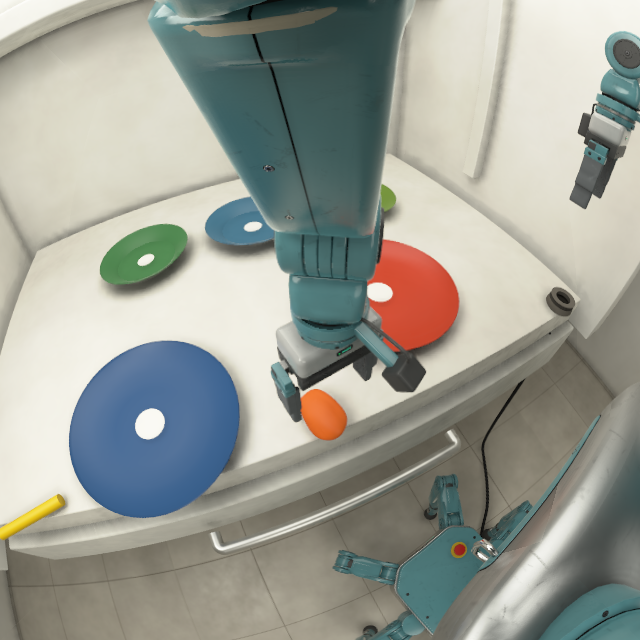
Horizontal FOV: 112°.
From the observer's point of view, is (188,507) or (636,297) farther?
(636,297)

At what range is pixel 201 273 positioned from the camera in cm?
72.3

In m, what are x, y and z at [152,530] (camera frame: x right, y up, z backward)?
(-0.295, -0.371, -0.441)

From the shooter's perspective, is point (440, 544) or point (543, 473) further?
point (543, 473)

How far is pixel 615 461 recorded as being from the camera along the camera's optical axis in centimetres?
21.3

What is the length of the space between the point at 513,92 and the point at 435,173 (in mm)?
478

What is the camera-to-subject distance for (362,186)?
0.113 meters

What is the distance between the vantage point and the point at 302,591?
0.807 metres

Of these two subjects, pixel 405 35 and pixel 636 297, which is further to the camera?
pixel 636 297

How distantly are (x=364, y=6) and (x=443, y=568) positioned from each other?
986 millimetres

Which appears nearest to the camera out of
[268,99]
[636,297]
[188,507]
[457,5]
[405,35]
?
[268,99]

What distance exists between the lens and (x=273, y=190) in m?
0.121

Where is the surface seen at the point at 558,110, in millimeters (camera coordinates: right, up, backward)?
(604, 530, -552)

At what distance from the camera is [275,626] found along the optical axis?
0.718 m

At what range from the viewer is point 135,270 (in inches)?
29.06

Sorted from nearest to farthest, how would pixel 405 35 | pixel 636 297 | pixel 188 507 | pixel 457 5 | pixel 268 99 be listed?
pixel 268 99
pixel 188 507
pixel 457 5
pixel 405 35
pixel 636 297

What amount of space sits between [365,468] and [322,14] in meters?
0.697

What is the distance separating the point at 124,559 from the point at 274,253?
3.945 ft

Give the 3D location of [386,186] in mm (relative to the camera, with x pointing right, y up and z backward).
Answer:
(204, 409, -934)

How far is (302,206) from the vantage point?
5.25 inches

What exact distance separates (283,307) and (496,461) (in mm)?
1056

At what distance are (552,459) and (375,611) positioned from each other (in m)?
0.922

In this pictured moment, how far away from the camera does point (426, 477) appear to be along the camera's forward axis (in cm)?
106.5
